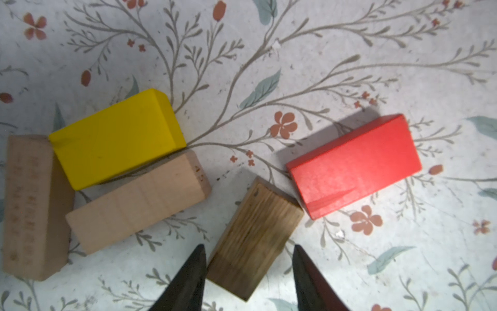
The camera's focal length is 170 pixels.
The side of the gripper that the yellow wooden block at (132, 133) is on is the left.
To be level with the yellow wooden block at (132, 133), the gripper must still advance 20 mm.
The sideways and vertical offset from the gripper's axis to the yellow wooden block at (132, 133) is 58 mm to the left and 58 mm up.
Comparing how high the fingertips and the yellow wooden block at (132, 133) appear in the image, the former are lower.
